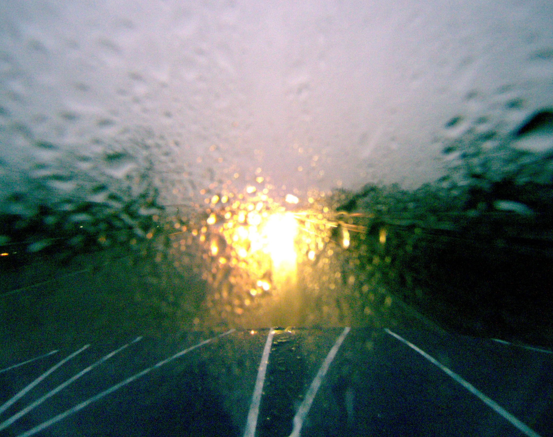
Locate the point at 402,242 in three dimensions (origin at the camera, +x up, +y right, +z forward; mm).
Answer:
(-698, 3714, 6642)

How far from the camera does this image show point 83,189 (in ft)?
54.5

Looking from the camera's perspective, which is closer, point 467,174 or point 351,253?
point 351,253

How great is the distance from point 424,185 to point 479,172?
159 feet

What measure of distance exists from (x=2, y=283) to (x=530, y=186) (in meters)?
41.2

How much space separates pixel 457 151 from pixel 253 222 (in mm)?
24418

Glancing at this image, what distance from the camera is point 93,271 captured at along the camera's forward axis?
7001 mm

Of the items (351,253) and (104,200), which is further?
(104,200)

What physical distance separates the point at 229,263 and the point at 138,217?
18963mm

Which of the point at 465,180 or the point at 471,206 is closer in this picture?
the point at 471,206

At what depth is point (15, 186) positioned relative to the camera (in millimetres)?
17127

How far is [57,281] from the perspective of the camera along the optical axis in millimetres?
6102

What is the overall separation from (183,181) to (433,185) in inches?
2647

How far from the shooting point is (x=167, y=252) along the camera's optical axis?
10273 mm

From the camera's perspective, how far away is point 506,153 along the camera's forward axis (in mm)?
23163

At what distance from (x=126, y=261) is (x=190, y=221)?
60.7 feet

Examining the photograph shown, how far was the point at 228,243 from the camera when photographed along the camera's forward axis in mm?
12580

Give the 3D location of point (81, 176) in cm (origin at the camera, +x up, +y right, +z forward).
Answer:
(323, -1500, 1677)

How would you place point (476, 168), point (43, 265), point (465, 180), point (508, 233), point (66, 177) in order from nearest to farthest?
point (508, 233) → point (43, 265) → point (66, 177) → point (476, 168) → point (465, 180)

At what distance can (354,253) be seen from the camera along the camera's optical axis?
862 cm

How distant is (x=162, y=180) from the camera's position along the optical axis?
24326mm

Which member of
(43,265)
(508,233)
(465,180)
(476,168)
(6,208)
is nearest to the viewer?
(508,233)

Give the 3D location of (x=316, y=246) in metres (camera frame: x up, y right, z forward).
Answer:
(-1.34, 1.89, 10.77)
